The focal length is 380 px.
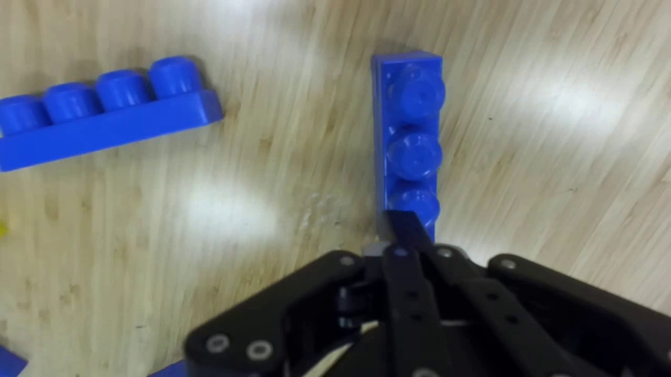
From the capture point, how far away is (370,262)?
13.0 centimetres

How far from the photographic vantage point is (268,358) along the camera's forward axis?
86mm

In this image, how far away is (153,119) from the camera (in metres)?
0.211

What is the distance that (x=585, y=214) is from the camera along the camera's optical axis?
277 millimetres

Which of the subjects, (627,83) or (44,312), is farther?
(44,312)

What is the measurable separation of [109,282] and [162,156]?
0.382 feet

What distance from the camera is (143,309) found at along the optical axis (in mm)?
305

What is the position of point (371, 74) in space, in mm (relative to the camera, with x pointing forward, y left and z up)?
(230, -22, 70)

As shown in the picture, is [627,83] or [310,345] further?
[627,83]

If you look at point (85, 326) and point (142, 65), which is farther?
point (85, 326)

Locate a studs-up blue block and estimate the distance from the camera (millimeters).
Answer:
(411, 136), 195 millimeters

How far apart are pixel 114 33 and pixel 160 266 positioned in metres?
0.163

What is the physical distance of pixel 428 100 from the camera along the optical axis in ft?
0.604

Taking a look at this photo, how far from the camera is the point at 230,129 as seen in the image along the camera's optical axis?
0.807 ft

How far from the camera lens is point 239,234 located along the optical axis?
278 millimetres

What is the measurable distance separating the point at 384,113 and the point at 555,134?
12.9 cm

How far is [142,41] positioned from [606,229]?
1.107 feet

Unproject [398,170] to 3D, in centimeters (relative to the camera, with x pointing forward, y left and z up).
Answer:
(20.1, -3.3, 1.0)
